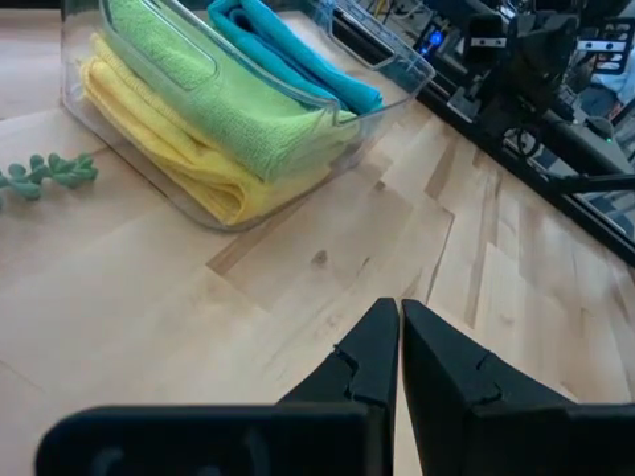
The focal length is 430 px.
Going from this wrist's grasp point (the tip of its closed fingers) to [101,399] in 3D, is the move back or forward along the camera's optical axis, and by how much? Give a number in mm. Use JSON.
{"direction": "forward", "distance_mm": 39}

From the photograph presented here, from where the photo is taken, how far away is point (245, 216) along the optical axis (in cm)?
22.1

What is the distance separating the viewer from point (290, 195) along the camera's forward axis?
0.251 m

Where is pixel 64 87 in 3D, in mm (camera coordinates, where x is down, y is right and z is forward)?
(-76, -127, 229)

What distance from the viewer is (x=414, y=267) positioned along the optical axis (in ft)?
0.874

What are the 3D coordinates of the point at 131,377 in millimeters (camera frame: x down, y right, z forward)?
(49, -64, 155)

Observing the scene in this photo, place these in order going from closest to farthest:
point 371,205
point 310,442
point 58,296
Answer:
point 310,442, point 58,296, point 371,205

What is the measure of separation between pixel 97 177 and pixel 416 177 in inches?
8.92

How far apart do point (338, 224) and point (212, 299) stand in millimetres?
97

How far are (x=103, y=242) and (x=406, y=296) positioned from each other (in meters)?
0.157

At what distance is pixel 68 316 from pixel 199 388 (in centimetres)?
5.2

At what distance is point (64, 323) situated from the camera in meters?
0.157

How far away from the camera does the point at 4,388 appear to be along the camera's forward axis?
5.45 inches

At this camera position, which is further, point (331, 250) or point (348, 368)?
point (331, 250)

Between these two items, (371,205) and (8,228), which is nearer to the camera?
(8,228)

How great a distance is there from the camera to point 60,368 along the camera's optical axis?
148mm

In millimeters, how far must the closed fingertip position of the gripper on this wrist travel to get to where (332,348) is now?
99

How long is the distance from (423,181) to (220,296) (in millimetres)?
212

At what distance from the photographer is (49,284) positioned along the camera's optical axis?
0.533ft

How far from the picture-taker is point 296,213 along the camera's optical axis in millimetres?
247

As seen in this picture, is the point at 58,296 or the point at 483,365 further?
the point at 58,296

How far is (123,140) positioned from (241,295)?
0.332ft

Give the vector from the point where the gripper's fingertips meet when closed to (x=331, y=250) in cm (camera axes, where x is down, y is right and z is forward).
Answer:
(-1.3, -1.3, 13.3)

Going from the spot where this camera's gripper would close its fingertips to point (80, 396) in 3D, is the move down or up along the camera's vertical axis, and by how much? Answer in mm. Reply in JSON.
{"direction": "down", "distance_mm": 31}

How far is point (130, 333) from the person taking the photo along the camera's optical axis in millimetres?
164

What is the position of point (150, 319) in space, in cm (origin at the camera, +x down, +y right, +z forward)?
(3.1, -6.4, 17.1)

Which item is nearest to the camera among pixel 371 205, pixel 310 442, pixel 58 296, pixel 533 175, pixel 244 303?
pixel 310 442
